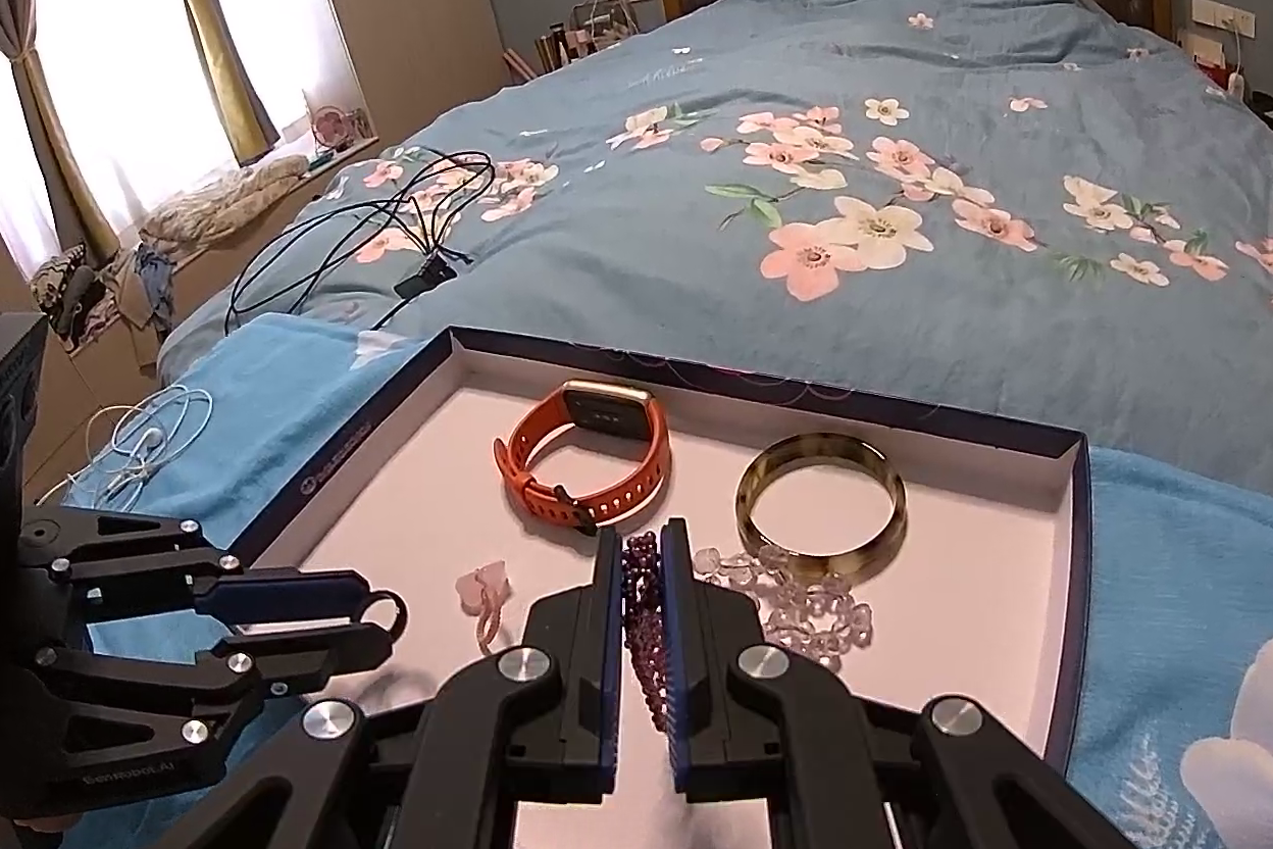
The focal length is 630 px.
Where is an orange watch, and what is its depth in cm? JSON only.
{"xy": [607, 408], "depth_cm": 26.1}
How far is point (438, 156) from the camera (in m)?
1.041
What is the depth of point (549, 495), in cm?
23.0
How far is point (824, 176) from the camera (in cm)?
54.2
